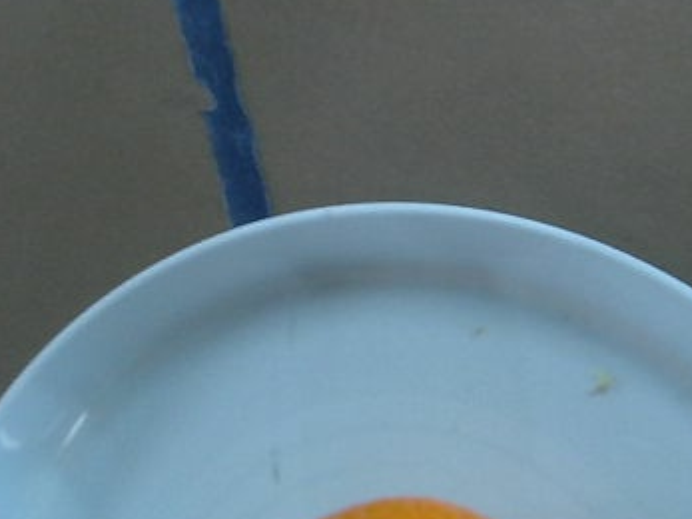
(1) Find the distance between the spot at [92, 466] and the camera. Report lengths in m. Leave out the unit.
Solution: 0.191
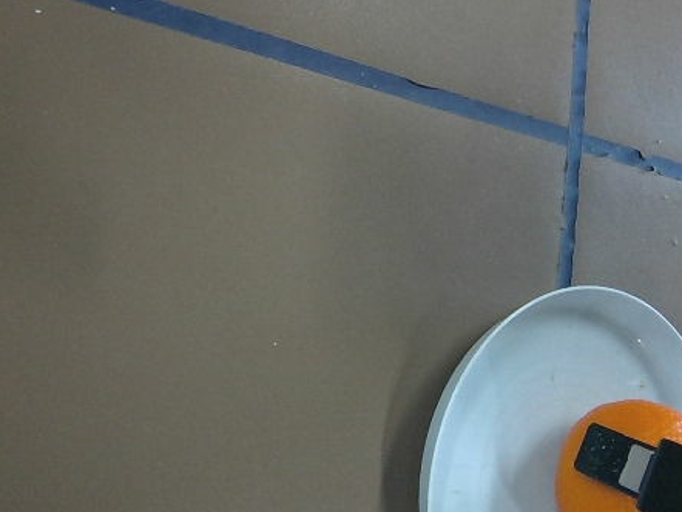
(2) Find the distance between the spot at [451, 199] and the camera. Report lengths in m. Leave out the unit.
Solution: 0.336
